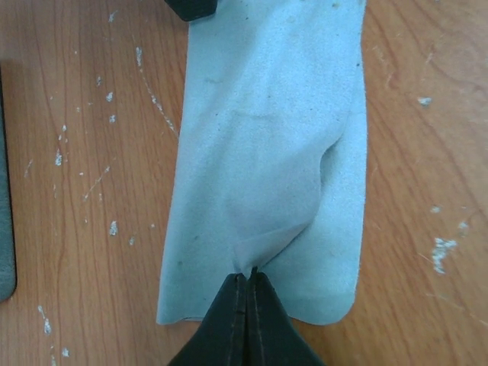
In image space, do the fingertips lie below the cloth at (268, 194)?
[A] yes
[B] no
[A]
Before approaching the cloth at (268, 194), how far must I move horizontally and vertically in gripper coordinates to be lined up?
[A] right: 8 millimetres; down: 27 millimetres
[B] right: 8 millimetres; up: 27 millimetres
[B]
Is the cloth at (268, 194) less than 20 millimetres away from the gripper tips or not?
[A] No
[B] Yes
[A]
